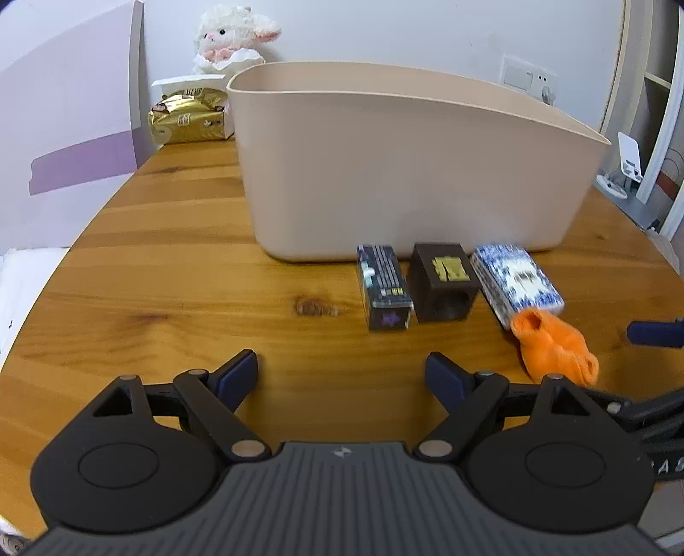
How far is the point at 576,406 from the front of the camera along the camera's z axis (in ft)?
0.23

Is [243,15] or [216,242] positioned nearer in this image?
[216,242]

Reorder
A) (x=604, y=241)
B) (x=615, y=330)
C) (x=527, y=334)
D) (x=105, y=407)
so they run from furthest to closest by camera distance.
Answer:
(x=604, y=241) → (x=615, y=330) → (x=527, y=334) → (x=105, y=407)

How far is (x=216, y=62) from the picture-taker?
416mm

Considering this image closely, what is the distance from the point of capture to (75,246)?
22.7 cm

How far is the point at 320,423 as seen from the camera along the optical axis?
0.14m

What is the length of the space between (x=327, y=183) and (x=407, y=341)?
9.9cm

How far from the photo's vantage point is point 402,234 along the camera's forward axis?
202 millimetres

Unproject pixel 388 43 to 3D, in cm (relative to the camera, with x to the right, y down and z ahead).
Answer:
(9.2, -47.4, 51.8)

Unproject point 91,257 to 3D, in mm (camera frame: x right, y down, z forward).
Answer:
(-222, -18, 217)

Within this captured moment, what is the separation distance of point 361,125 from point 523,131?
0.317ft

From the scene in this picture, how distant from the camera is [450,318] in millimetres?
190

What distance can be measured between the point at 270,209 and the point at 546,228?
8.28 inches

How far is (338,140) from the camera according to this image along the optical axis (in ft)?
0.49

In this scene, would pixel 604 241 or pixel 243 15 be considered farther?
pixel 243 15

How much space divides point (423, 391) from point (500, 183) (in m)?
0.13

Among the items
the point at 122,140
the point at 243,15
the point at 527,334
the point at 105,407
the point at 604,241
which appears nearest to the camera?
the point at 105,407

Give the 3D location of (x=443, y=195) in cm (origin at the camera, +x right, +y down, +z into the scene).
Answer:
(6.0, -4.9, 18.1)

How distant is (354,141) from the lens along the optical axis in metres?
0.15

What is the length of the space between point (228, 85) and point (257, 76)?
0.12 meters

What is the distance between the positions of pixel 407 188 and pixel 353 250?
0.06 metres

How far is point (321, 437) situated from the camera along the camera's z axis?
0.14 meters

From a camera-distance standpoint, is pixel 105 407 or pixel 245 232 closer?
pixel 105 407
